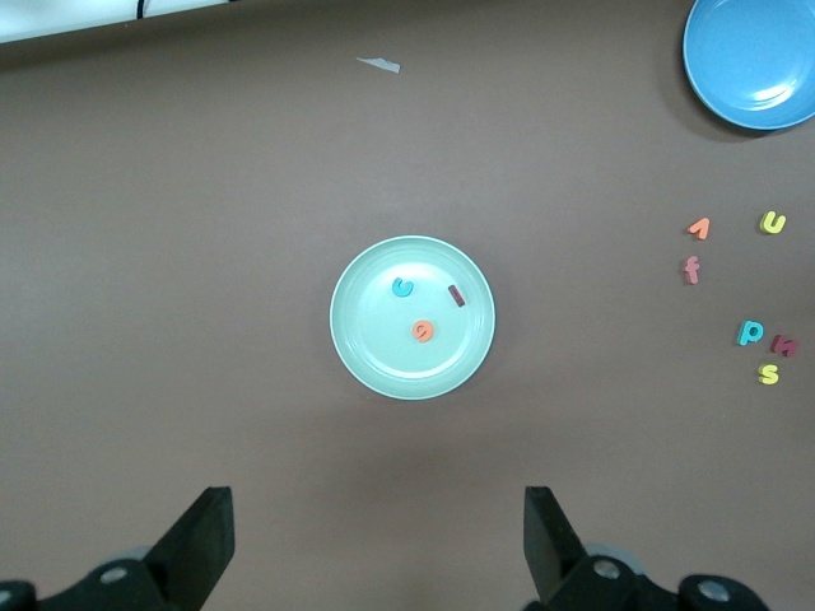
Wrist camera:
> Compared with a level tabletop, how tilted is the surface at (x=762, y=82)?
1°
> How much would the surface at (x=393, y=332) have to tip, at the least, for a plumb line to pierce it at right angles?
2°
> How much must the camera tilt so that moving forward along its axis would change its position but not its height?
87°
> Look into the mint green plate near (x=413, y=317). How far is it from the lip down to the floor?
17 millimeters
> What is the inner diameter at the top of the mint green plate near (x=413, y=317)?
185 millimeters
